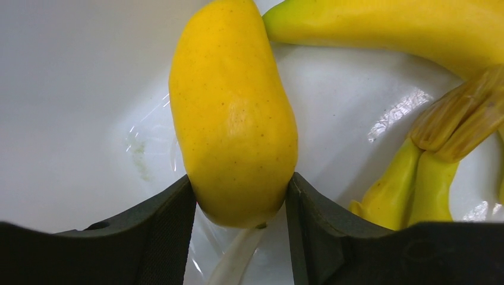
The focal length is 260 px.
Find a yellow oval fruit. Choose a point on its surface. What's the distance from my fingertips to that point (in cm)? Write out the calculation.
Where the fingertips would meet: at (241, 177), depth ~ 14.9 cm
Yellow oval fruit: at (235, 121), depth ~ 11.0 cm
Forward = object depth - fingertip depth = 11.0 - 14.9 = -3.9 cm
Right of the fingertips ~ -0.1 cm
Down from the fingertips ~ -2.9 cm
Total distance = sqrt(forward**2 + right**2 + down**2) = sqrt((-3.9)**2 + (-0.1)**2 + (-2.9)**2) = 4.9 cm
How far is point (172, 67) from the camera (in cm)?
13.0
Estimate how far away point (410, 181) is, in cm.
10.2
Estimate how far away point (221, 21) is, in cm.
12.0
